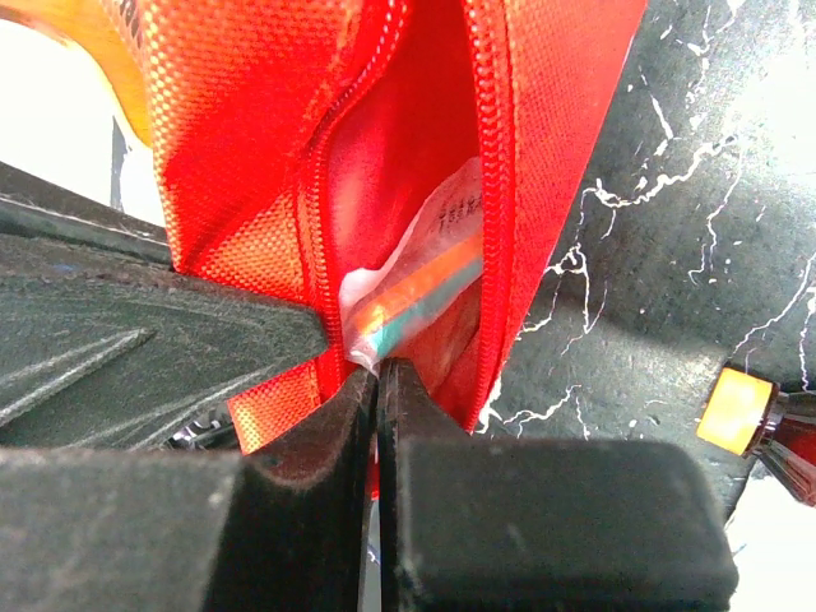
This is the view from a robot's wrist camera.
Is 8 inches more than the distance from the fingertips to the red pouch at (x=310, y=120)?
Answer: yes
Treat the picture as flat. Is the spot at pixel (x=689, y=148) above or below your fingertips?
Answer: above
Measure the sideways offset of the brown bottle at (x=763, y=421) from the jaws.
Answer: 12.9 centimetres right
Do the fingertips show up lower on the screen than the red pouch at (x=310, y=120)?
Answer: yes
